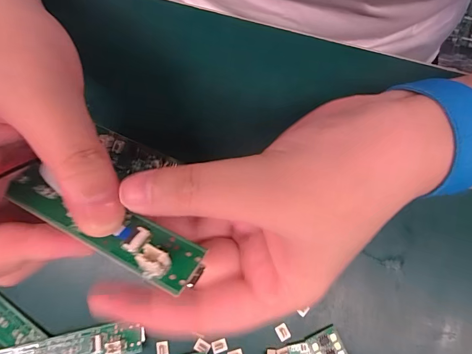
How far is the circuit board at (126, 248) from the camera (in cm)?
11.8
